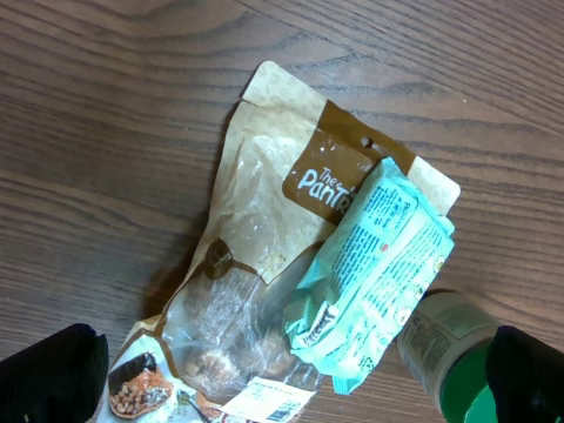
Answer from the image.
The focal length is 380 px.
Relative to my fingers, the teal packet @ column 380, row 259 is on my right.
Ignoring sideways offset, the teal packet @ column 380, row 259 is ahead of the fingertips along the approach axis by 11.1 centimeters.
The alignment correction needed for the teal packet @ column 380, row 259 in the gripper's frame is 5.5 centimeters right and 4.6 centimeters down.
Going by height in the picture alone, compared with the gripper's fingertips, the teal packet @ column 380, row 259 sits higher.
